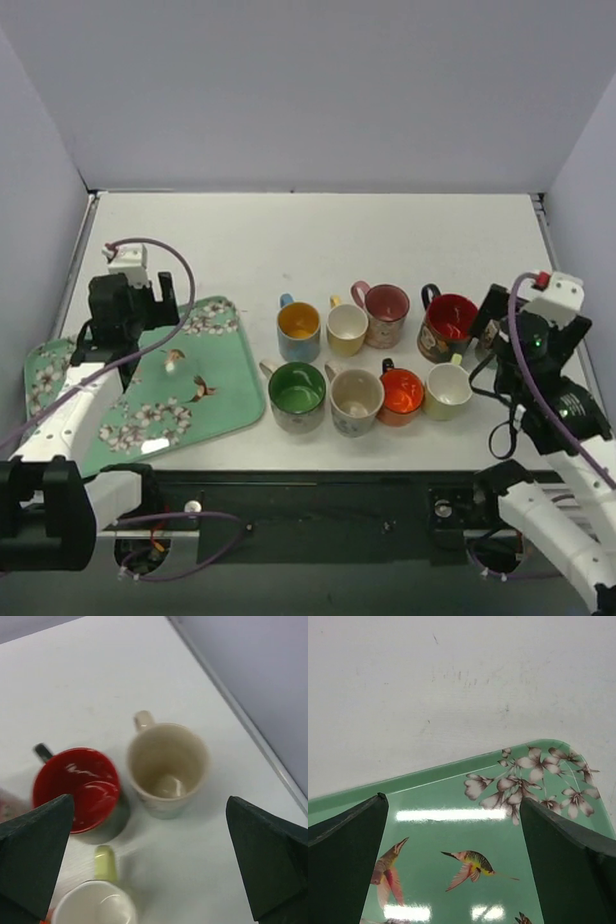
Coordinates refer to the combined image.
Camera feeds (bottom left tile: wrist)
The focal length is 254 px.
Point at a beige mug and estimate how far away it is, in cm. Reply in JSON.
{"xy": [169, 767], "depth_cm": 37.2}
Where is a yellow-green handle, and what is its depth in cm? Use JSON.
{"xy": [105, 864], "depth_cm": 27.0}
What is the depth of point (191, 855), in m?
0.359
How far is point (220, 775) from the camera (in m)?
0.405
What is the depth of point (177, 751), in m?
0.318
